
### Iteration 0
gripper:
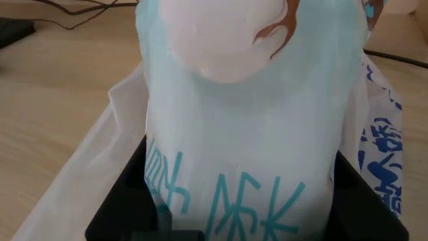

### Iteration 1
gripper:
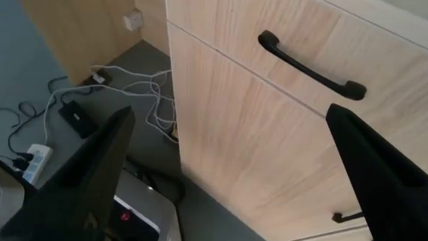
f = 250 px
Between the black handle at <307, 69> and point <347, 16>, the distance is 0.066 m.
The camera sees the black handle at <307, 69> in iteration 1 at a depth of 0.276 m.
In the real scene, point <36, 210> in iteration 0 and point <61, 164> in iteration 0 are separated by 0.058 m, point to point.
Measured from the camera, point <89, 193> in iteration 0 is 0.241 m away.
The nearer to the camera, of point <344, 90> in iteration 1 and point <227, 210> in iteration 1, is point <344, 90> in iteration 1.
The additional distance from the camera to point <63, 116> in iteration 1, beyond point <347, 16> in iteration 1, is 1.014 m.
